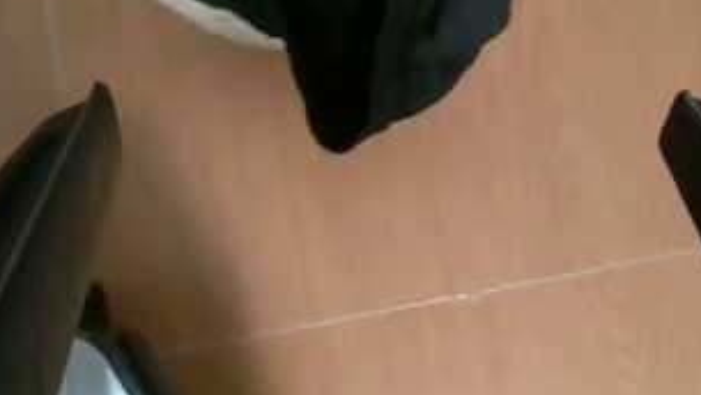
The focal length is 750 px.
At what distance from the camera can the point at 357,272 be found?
77.4cm

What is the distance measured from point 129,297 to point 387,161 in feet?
1.005

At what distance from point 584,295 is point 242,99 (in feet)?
1.334

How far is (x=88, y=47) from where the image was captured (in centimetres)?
81.1

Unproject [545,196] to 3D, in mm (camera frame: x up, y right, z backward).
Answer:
(2, 200, -765)

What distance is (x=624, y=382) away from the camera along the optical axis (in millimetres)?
750

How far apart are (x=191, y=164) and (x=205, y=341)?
18.6 cm

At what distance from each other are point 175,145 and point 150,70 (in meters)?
0.089

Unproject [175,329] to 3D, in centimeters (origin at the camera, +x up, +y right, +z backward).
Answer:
(-13.7, -18.2, -78.3)

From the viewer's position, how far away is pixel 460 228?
769mm

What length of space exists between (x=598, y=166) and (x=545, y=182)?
0.184 ft

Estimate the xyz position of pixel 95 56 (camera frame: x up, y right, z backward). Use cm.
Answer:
(15.7, -28.1, -81.0)

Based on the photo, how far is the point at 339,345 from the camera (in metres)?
0.771

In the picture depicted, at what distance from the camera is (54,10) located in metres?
0.817

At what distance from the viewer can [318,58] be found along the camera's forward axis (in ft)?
1.488

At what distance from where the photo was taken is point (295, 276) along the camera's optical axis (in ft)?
2.553

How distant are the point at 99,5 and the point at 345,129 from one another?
485mm

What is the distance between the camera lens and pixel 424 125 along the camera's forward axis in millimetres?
778
